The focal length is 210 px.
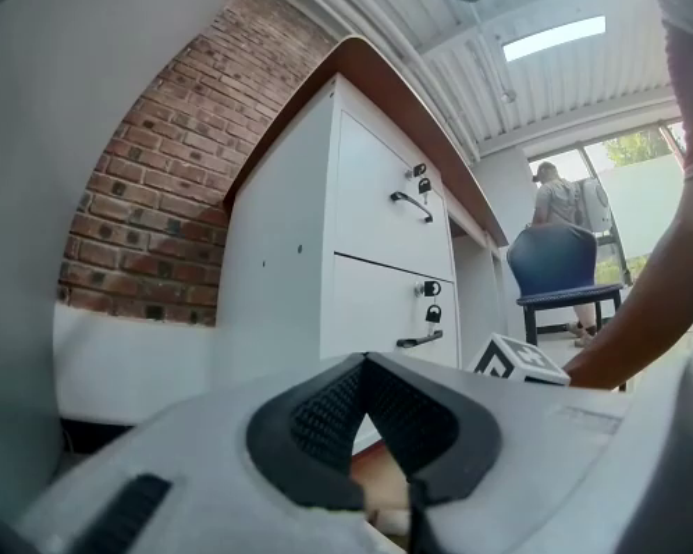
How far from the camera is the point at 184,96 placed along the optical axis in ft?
1.565

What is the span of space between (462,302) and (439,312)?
673 millimetres

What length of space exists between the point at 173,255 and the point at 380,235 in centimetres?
57.5

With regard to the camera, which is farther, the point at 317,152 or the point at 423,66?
the point at 423,66

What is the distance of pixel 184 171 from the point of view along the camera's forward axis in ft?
1.671

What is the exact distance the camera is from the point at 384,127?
283 millimetres

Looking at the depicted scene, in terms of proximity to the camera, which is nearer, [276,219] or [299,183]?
[299,183]

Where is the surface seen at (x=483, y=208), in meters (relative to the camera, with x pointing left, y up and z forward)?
(-0.458, 0.223, 0.600)

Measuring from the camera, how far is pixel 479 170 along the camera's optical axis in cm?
257.3

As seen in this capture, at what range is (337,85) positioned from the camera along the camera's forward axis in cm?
21.5

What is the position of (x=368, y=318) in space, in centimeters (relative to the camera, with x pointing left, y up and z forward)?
(-2.1, -4.0, 20.5)

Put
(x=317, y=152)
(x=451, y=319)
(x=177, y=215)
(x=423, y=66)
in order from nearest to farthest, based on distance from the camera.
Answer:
(x=317, y=152)
(x=451, y=319)
(x=177, y=215)
(x=423, y=66)

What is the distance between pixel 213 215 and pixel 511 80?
128.78 inches

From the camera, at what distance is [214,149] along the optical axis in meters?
0.575

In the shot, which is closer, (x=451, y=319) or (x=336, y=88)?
(x=336, y=88)

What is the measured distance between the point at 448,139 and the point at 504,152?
329.3 cm

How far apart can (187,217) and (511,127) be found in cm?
382.2

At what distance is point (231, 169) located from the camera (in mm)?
618

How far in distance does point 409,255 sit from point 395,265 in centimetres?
4.1

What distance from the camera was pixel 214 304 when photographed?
22.19 inches

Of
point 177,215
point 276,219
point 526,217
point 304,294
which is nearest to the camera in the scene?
point 304,294

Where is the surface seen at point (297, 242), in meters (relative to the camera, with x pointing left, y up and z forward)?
(0.051, 0.035, 0.213)

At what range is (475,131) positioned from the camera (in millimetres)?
2332
